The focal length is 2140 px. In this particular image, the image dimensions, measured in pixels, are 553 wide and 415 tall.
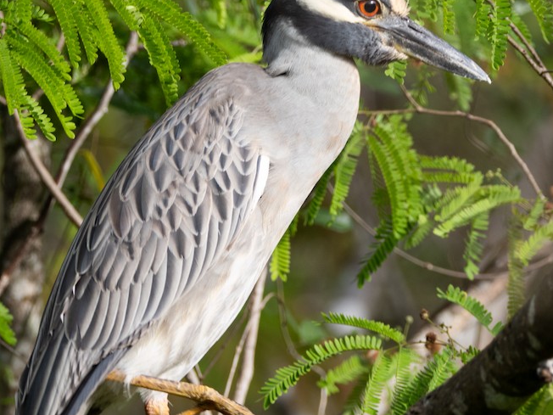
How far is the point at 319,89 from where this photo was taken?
26.3ft

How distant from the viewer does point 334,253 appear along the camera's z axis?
1748 cm

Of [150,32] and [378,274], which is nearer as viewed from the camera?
[150,32]

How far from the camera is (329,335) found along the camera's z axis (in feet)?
38.5

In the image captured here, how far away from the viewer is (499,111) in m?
17.4

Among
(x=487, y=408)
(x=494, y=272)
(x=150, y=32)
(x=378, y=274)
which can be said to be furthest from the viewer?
(x=378, y=274)

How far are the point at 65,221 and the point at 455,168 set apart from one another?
7.49 metres

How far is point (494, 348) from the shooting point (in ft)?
14.3

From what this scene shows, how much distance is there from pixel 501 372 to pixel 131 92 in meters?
7.13

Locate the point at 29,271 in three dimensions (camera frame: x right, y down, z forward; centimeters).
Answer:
(-131, 34, 1137)

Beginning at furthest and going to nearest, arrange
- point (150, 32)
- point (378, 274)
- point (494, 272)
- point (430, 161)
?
point (378, 274) → point (494, 272) → point (430, 161) → point (150, 32)

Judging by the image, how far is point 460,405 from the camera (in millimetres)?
4539

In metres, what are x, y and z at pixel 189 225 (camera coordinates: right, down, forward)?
(-0.32, 0.07, 7.93)

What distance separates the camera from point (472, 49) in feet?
33.2

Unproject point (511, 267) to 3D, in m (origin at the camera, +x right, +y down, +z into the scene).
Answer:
(0.75, 0.19, 6.91)

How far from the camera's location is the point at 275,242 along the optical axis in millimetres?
8024

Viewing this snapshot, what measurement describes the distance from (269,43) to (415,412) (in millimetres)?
3910

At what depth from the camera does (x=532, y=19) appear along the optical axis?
14.3 metres

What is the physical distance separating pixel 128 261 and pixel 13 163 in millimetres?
3671

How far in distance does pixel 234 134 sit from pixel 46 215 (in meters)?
3.18

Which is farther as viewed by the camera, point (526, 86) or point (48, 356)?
point (526, 86)

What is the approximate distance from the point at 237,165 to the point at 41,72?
1402 mm
